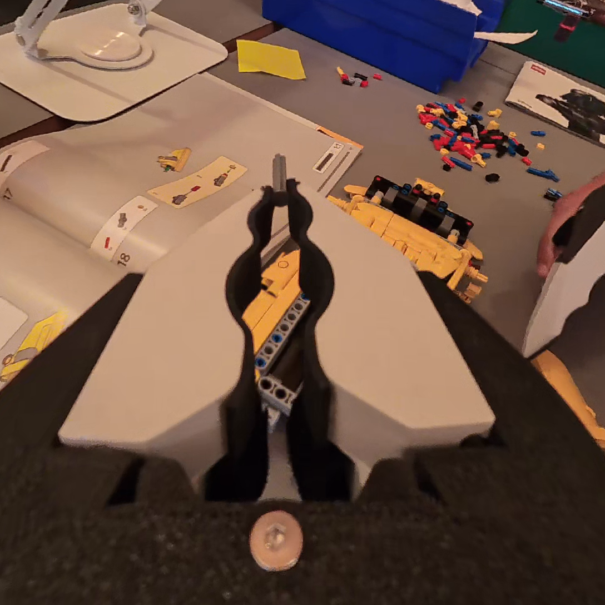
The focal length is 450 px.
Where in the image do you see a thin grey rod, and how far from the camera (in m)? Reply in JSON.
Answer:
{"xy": [278, 170], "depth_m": 0.140}

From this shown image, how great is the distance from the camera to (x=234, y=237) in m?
0.104

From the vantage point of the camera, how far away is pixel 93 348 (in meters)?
0.078

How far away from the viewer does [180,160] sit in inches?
13.66

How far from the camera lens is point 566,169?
1.599 ft

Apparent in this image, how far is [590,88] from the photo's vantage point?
0.638m

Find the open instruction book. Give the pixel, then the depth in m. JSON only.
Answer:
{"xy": [43, 215], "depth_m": 0.272}

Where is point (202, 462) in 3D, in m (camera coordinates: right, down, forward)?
(-0.016, 0.024, 0.075)

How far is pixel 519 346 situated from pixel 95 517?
0.320 meters

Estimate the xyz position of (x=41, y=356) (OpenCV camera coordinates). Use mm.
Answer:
(-45, 8, 77)

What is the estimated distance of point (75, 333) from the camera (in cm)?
8.1

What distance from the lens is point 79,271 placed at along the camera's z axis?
0.778 feet

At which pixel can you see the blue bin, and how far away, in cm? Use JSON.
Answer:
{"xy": [360, 7], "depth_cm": 48.6}

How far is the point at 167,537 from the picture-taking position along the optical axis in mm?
55

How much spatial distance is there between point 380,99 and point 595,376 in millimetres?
345
